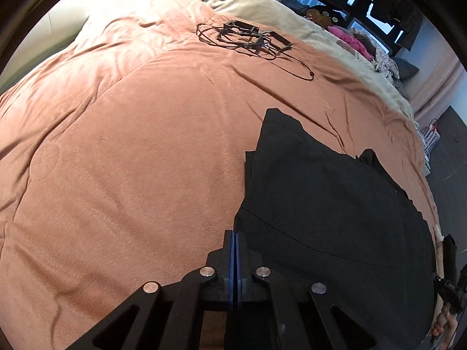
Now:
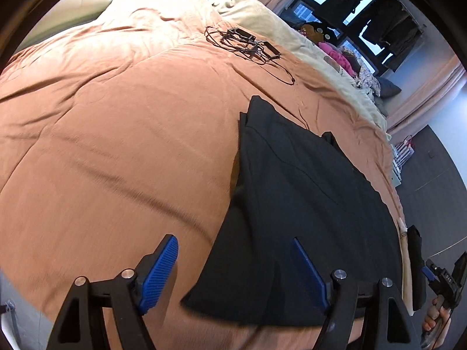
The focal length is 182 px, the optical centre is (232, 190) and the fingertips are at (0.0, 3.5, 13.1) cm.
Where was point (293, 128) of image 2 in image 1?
[328, 161]
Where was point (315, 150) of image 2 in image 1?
[359, 189]
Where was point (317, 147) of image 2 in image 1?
[359, 182]
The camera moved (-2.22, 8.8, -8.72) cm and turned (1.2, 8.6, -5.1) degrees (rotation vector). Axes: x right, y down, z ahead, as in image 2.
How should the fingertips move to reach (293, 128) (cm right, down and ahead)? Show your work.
Same point in image 1: (328, 161)
Lens distortion: too large to triangulate
Estimated depth ~ 29.0 cm
Right of the camera ~ 10.6 cm
Down from the camera ~ -10.8 cm
Offset = (right, down, depth) - fingertips = (10.6, -10.8, 29.0) - (0.0, 3.5, 13.1) = (10.6, -14.3, 15.9) cm
Would closing now pinch that exact spot? no
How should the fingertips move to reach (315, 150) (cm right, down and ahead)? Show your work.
Same point in image 1: (359, 189)
Lens distortion: too large to triangulate
Estimated depth ~ 29.2 cm
Right of the camera ~ 14.7 cm
Down from the camera ~ -7.1 cm
Offset = (right, down, depth) - fingertips = (14.7, -7.1, 29.2) - (0.0, 3.5, 13.1) = (14.7, -10.6, 16.1) cm
Would closing now pinch that exact spot? no
